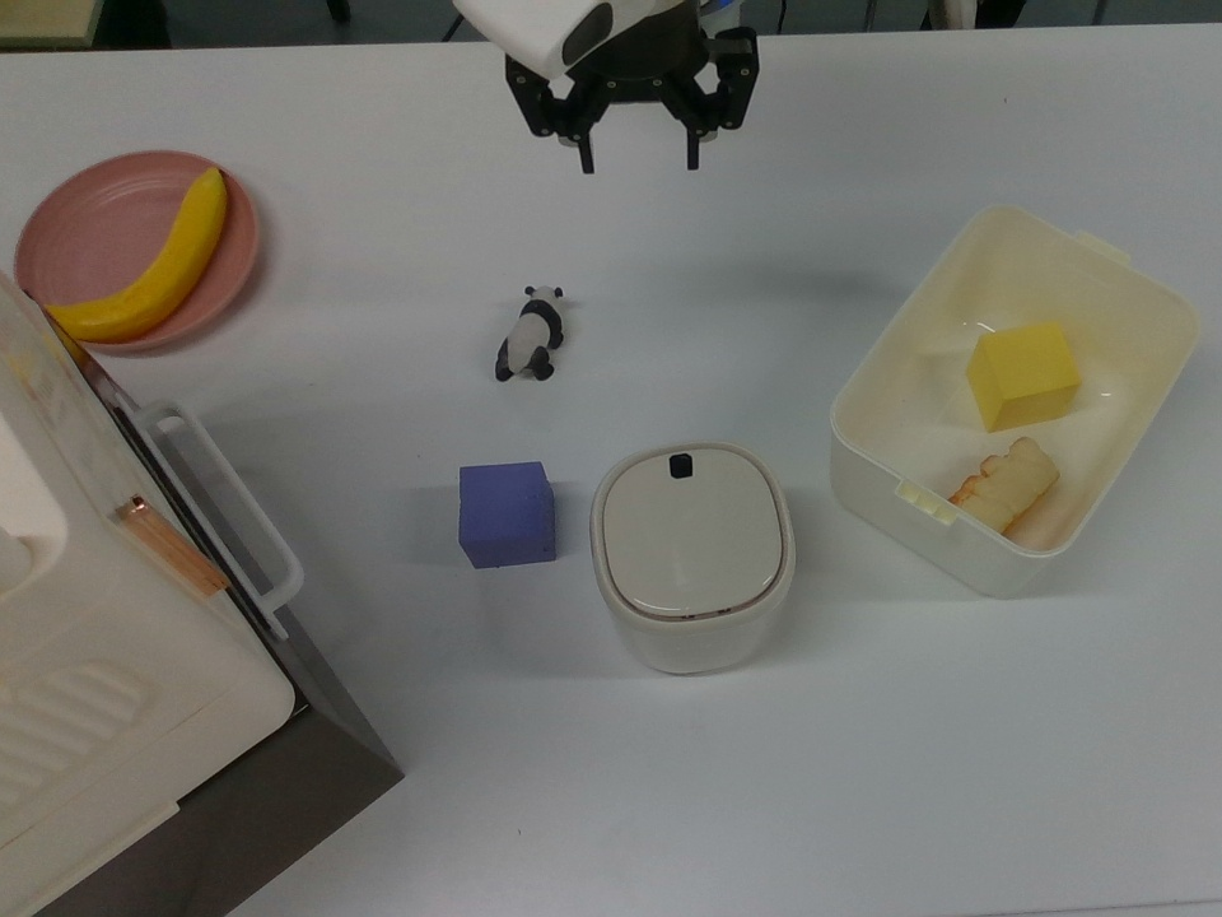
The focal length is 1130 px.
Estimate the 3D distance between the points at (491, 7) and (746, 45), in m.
0.17
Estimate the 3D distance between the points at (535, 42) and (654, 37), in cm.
8.2
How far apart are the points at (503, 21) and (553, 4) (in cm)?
2.4
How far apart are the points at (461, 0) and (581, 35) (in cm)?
5.6
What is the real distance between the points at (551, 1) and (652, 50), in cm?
8.1
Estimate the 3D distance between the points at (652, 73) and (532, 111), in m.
0.10
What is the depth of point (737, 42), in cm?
62.9
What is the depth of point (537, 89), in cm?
63.6
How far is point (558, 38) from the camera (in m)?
0.51
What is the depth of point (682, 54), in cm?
59.3
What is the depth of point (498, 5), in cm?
50.6
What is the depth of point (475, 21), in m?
0.52
